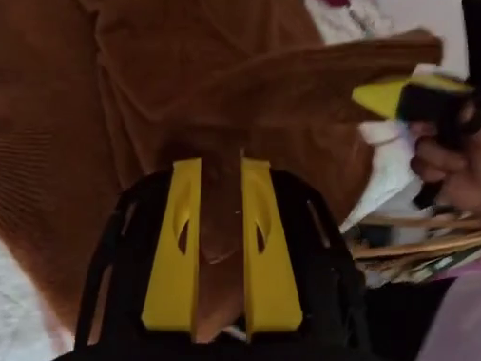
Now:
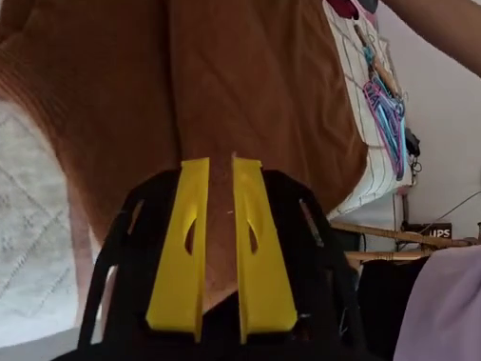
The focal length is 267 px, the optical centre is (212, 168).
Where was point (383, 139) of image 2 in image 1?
[397, 129]
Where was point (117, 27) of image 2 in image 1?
[54, 119]
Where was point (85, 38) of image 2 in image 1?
[24, 143]
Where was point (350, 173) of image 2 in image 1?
[353, 185]
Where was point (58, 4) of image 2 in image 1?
out of view
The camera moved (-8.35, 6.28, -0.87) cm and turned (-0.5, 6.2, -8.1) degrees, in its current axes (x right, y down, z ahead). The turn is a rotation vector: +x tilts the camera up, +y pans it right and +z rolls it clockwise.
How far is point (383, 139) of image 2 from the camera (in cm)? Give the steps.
In image 1: (397, 129)
Lens distortion: too large to triangulate
Estimated depth ≈ 104.1 cm
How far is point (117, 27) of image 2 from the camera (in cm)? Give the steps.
In image 1: (54, 119)
Lens distortion: too large to triangulate
Estimated depth ≈ 23.1 cm
